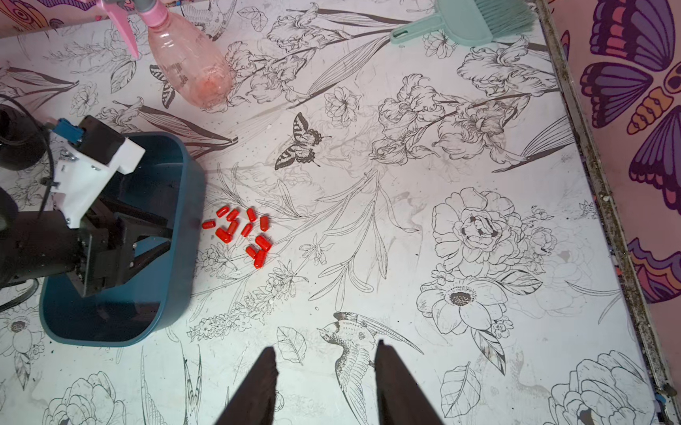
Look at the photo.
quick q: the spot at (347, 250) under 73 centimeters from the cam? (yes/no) Yes
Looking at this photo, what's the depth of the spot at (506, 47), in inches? 15.6
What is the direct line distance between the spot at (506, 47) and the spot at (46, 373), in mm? 771
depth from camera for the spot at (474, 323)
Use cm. 31.7
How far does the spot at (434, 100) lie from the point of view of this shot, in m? 0.388
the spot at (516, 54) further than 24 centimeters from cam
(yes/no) Yes
